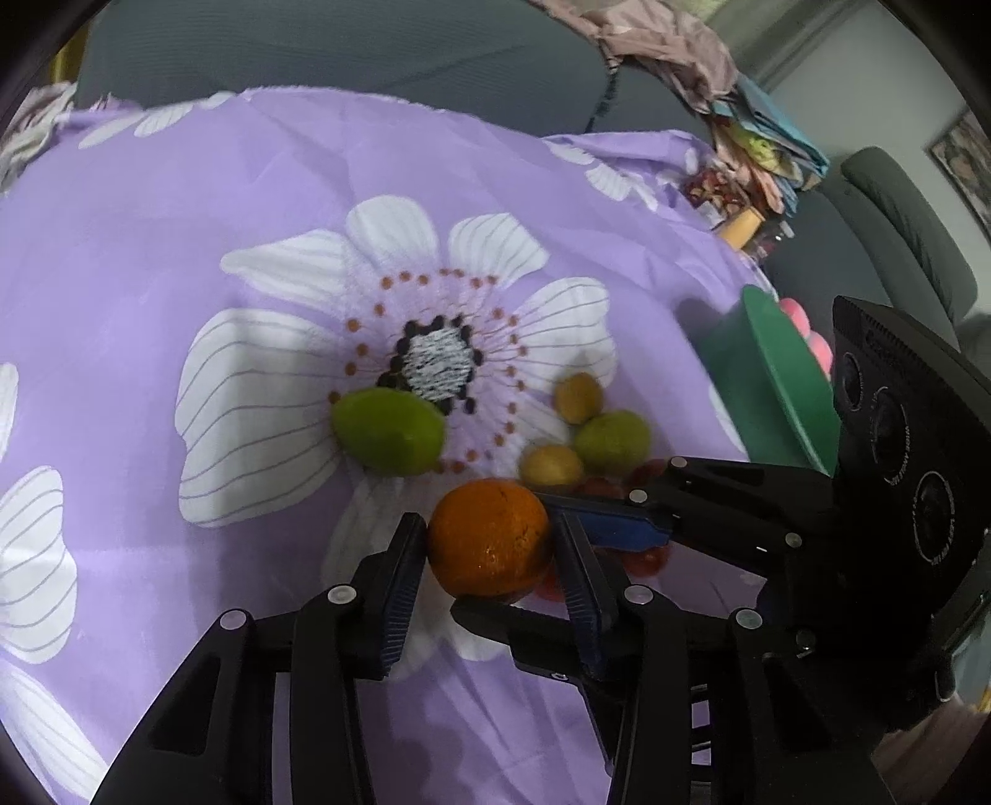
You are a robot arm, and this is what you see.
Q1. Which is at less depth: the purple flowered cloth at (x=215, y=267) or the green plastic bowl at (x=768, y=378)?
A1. the purple flowered cloth

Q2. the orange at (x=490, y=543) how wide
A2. 3.7 centimetres

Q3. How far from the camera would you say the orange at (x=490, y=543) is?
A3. 10.4 centimetres

